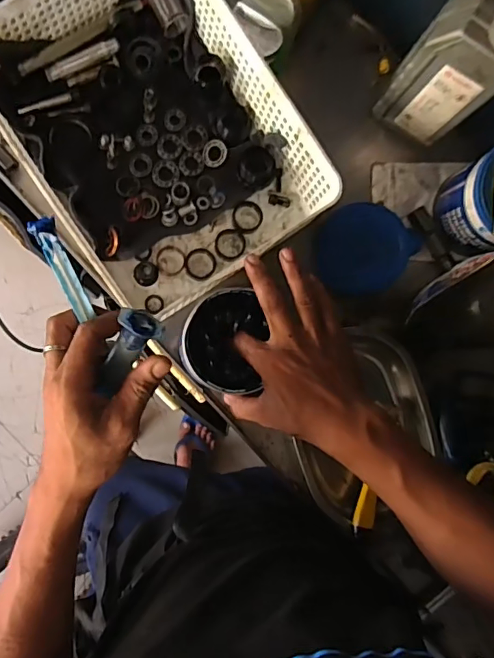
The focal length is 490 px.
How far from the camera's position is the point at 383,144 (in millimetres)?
621

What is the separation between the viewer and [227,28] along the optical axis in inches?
20.43

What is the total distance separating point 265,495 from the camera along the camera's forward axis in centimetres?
56.4

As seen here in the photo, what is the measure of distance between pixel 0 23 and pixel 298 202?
0.34 meters

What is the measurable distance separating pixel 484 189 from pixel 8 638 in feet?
1.91

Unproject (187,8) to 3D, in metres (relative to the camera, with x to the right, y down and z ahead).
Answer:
(-0.065, -0.330, 0.545)

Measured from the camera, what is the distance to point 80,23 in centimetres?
54.2

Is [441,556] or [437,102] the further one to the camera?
[437,102]

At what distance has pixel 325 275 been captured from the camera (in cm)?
58.7

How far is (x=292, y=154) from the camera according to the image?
542 millimetres

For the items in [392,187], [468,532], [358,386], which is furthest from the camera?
[392,187]

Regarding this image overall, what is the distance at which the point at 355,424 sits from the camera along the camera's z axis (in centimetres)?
41.7

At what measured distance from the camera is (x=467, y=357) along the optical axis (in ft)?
2.03

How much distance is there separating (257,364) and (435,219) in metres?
0.29

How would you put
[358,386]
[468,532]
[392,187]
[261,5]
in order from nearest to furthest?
[468,532]
[358,386]
[261,5]
[392,187]

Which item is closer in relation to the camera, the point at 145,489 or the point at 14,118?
the point at 14,118

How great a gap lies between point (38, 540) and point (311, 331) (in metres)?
0.29

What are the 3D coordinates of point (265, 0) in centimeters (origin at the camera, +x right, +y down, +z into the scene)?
(1.4, -30.9, 50.8)

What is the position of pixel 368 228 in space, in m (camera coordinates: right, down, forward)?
(0.135, -0.110, 0.587)

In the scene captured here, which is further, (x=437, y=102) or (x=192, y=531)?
(x=437, y=102)

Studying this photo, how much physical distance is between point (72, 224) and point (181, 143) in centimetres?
15.4

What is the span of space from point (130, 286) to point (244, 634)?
0.37 meters

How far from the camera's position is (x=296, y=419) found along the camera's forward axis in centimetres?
43.1
